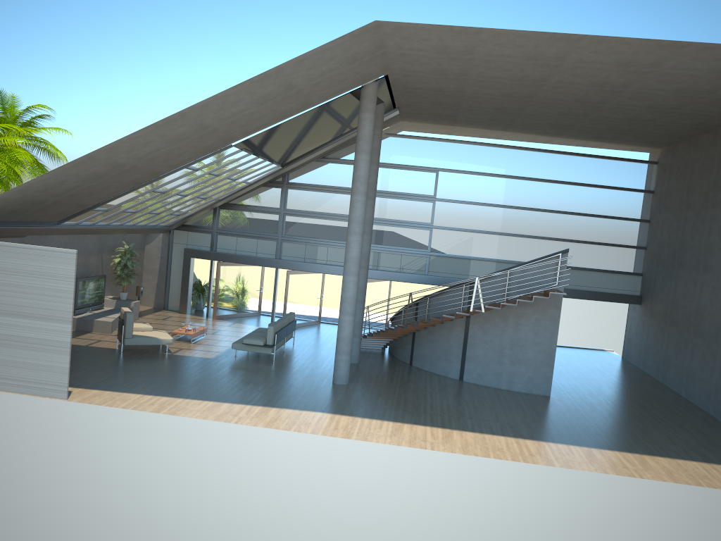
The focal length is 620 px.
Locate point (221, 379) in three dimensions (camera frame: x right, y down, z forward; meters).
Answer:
(-3.09, 2.42, 13.89)

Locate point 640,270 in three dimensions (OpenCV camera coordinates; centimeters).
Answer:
(938, -1, 2092)

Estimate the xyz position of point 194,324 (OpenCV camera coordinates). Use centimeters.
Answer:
(-482, 157, 1816)

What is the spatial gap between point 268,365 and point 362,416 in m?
4.15

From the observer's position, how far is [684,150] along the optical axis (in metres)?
18.4

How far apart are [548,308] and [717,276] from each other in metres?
4.40

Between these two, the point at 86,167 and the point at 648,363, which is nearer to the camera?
the point at 86,167

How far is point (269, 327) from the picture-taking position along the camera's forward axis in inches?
628

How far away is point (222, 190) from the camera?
62.6ft

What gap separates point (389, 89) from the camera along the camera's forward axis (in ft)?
49.9

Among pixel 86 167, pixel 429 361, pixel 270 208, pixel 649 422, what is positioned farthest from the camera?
pixel 270 208

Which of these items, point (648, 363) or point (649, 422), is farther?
point (648, 363)

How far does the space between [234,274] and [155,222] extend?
3311 millimetres

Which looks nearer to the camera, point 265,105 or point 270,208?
point 265,105

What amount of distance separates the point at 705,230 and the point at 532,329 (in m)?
5.63

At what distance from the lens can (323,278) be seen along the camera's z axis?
22334 mm

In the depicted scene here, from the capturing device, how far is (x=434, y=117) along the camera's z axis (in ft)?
61.8

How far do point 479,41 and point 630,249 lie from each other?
12525 millimetres

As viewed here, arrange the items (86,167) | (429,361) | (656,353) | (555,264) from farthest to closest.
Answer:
1. (656,353)
2. (429,361)
3. (555,264)
4. (86,167)

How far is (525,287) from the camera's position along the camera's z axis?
15.2 meters

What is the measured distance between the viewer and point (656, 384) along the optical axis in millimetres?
17856

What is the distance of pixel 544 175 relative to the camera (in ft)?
67.0

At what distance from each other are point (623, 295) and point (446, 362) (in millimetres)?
7927
